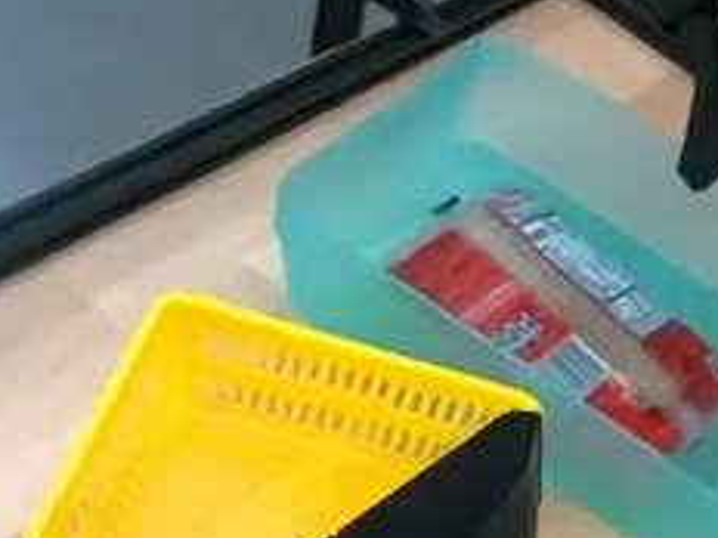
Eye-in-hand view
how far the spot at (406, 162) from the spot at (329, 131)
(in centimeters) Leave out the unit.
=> 4.9
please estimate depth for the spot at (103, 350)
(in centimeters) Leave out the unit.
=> 45.5
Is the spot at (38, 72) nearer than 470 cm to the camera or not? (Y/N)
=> Y.
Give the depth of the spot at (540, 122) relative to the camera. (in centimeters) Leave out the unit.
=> 55.8
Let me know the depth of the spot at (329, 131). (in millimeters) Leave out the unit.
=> 566
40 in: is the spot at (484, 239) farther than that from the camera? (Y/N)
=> N.
